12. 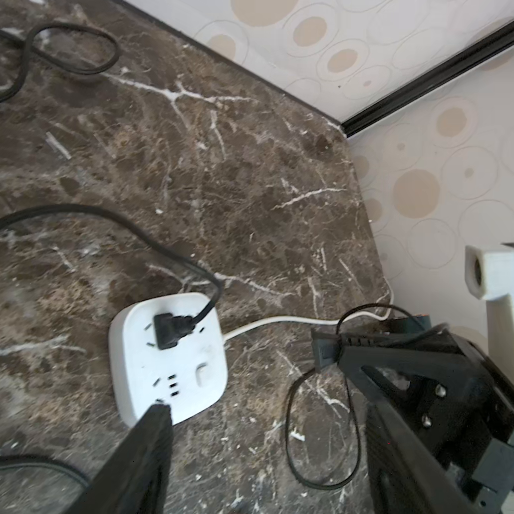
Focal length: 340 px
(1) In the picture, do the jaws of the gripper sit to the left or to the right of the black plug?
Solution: right
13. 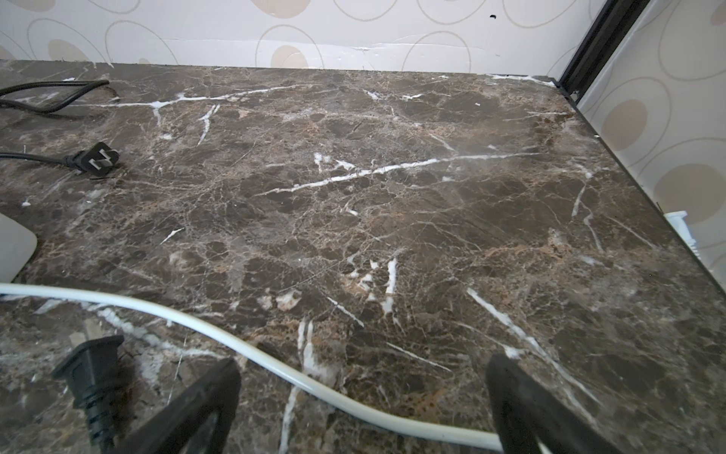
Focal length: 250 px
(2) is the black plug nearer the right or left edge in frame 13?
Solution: left
